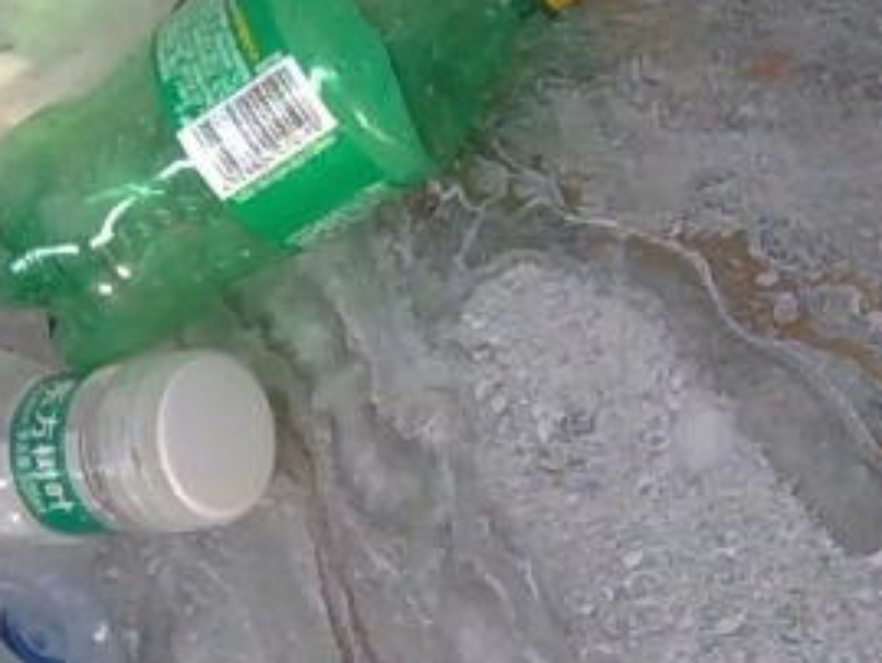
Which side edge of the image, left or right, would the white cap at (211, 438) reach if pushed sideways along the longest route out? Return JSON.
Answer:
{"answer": "right"}
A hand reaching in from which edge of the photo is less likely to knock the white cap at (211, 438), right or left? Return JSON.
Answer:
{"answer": "right"}
